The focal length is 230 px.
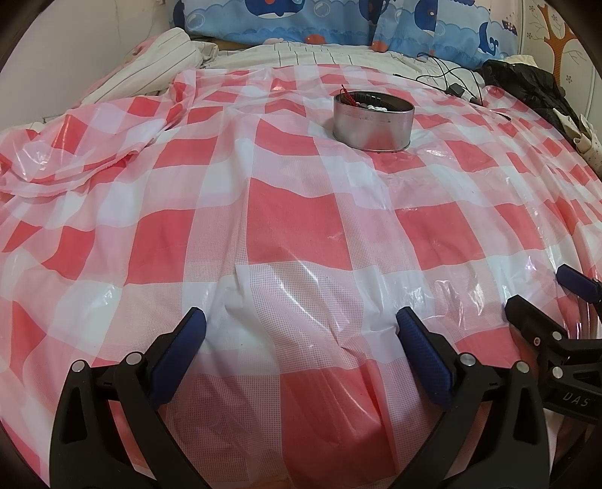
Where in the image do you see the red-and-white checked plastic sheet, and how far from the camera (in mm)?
[301, 225], 131 mm

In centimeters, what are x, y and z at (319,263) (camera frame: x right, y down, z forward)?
(1.0, 0.9, 11.8)

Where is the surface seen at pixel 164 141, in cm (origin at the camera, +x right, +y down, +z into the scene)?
(-15.0, -11.5, 20.8)

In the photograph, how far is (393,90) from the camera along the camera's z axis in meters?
0.35

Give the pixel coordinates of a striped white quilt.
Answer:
(158,60)

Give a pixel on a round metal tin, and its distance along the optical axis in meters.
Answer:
(373,122), 0.210 meters

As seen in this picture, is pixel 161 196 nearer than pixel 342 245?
No

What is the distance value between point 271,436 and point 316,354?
41mm

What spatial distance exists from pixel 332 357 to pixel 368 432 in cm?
3.8

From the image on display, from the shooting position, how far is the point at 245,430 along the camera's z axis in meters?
0.07

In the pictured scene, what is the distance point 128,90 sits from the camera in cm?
35.2

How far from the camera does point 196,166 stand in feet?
0.58

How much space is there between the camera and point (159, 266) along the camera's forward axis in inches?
4.94

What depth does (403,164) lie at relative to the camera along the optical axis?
0.20 meters

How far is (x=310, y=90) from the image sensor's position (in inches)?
15.08

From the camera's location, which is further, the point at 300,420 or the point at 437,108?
the point at 437,108

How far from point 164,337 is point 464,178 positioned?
266 mm

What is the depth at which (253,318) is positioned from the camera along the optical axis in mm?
101

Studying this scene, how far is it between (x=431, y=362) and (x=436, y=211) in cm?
12.5

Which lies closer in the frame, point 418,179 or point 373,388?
point 373,388
